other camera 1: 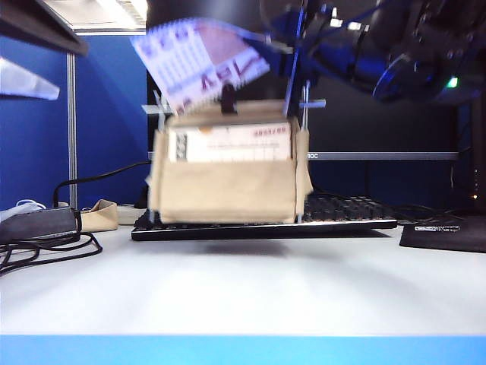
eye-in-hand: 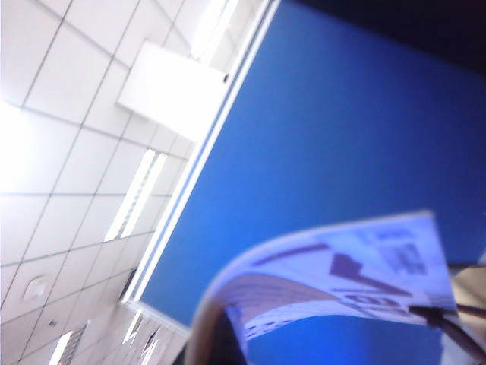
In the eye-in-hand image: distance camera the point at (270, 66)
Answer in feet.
1.7 feet
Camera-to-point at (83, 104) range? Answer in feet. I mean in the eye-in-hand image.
8.1 feet
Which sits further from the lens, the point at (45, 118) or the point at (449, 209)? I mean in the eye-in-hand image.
The point at (45, 118)
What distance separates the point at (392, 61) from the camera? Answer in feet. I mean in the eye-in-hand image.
1.7 feet
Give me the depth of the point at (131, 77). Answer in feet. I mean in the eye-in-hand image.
9.2 feet
